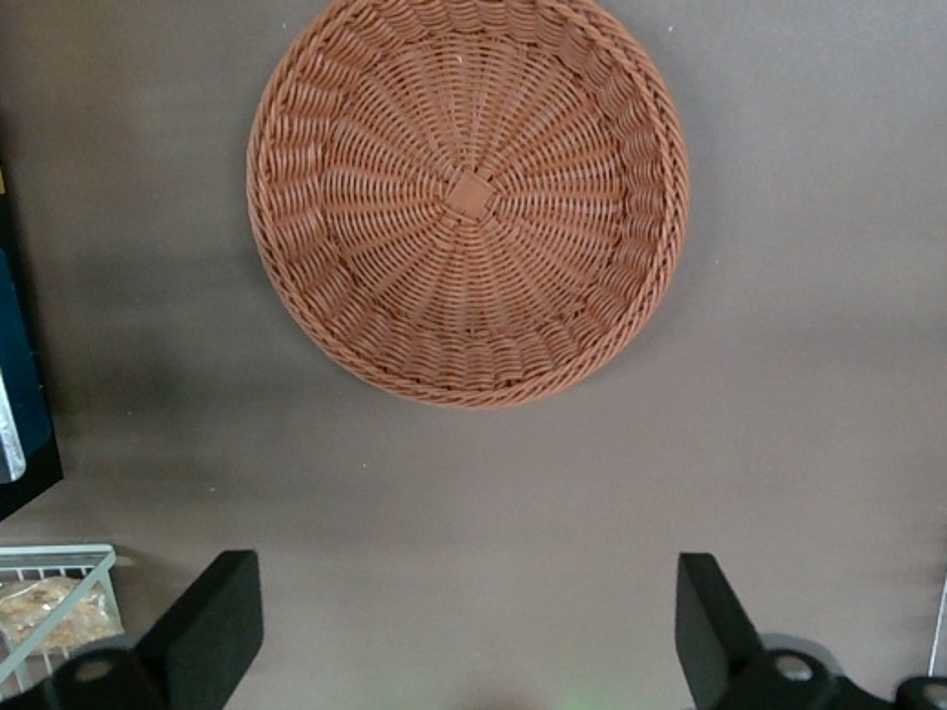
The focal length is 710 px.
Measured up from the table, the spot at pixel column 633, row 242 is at 2.7 cm.
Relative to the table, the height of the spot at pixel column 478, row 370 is 3.2 cm.
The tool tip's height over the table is 38.4 cm.
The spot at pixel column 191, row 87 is 0.0 cm above the table.
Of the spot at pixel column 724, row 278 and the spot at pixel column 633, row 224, the spot at pixel column 724, row 278 is lower.
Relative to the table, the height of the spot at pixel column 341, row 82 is 1.7 cm.
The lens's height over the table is 52.3 cm.
